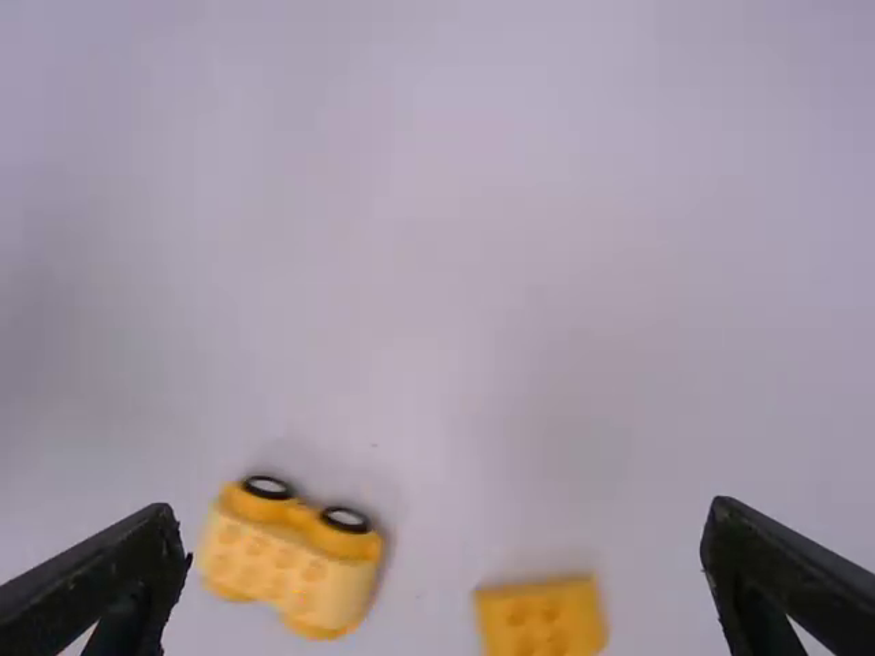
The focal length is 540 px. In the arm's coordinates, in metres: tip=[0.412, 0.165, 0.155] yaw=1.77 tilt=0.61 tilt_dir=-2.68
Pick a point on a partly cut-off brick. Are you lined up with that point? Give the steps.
Partly cut-off brick: pixel (543, 621)
Where the gripper would land if lowered vertically: (509, 447)
Gap right in the image ≈ 0.015 m
Gap up in the image ≈ -0.079 m
Image right, in the arm's axes = (cos(yaw), sin(yaw)) = (cos(1.77), sin(1.77)) = (-0.198, 0.980)
Image up, in the arm's axes = (-sin(yaw), cos(yaw)) = (-0.980, -0.198)
Move = gap right × image right + gap up × image up = 0.015 × (-0.198, 0.980) + (-0.079) × (-0.980, -0.198) = (0.074, 0.030) m
Goal = tip + move = (0.412, 0.165) + (0.074, 0.030) = (0.486, 0.195) m
Distance to move = √(0.074² + 0.030²) = 0.080 m
Lined up (within 0.02 m)? 0.080 ≥ 0.02, so no
